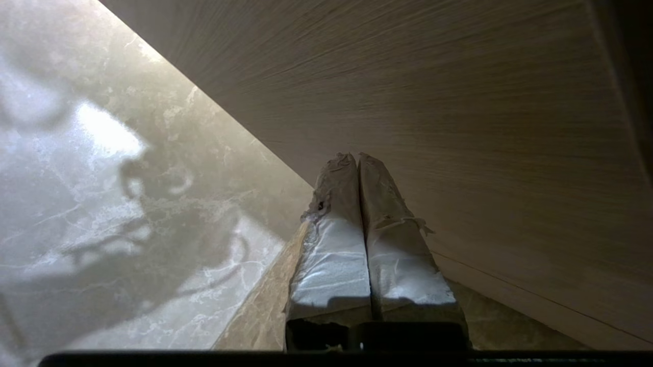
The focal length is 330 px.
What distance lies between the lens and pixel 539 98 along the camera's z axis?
7.0cm

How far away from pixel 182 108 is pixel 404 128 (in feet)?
1.374

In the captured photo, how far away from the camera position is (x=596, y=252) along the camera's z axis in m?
0.105

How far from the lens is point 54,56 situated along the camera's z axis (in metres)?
0.381

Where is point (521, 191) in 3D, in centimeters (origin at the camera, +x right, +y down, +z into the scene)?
(6.2, 0.2, 10.2)

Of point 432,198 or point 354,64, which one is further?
point 432,198

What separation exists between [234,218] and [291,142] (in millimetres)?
317

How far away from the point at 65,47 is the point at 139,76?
0.079 m

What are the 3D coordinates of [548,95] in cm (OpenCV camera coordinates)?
(4.7, -1.9, 6.8)

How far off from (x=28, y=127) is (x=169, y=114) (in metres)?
0.150

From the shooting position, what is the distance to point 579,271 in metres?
0.122

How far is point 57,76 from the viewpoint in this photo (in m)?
0.385

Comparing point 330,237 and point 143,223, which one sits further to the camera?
point 143,223

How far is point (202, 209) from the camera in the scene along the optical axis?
483mm

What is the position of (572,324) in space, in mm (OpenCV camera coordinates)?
(135, 77, 177)

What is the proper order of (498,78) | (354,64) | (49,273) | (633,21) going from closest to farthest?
(633,21)
(498,78)
(354,64)
(49,273)

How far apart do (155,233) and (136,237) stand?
2.3 centimetres

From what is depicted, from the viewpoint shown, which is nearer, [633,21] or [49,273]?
[633,21]

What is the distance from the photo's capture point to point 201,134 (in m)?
0.473

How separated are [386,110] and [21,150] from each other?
0.454m

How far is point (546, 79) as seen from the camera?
6.5 cm

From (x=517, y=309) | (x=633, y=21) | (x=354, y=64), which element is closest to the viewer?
(x=633, y=21)

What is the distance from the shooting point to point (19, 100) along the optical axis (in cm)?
37.1
